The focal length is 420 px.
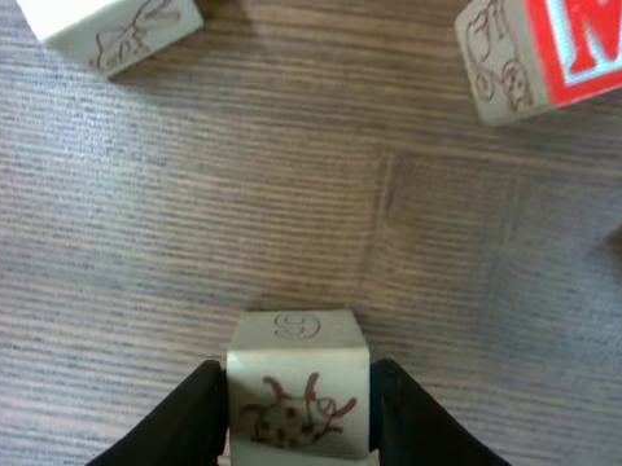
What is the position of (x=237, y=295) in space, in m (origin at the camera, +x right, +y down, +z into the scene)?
(-0.021, 0.018, 0.118)

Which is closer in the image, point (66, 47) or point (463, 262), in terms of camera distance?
point (66, 47)

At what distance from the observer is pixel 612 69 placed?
8.5 cm

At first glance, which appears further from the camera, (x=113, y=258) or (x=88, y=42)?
(x=113, y=258)

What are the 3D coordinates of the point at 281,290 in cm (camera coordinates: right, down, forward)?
(-0.8, 1.6, 11.8)

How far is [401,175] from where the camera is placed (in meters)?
0.117

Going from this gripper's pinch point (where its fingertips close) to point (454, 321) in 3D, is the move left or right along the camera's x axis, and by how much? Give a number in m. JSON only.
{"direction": "right", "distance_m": 0.044}

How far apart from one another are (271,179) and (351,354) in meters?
0.053

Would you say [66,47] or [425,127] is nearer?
[66,47]

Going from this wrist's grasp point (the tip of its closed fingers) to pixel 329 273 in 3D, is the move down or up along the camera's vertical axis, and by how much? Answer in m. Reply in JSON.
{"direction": "up", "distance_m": 0.023}

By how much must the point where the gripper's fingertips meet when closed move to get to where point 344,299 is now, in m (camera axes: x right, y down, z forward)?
(0.012, -0.015, 0.024)

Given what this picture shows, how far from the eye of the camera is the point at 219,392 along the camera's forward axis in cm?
8.8

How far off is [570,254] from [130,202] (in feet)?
0.410

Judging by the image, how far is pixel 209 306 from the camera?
11.8cm

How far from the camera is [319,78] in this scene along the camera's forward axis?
11.3 centimetres

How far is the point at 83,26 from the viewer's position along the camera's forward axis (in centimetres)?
8.3

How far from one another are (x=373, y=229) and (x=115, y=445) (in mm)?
81

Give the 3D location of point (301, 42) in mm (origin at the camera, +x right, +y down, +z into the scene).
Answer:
(-3, -51, 112)

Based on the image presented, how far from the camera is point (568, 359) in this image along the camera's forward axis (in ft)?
0.408

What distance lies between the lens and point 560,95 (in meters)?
0.085

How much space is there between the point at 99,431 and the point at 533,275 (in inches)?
5.25

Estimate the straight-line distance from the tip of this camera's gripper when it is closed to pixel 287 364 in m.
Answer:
0.012

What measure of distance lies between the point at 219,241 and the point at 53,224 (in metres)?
0.046

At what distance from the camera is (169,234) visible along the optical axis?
11.6 cm

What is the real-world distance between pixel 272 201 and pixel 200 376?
0.051 meters
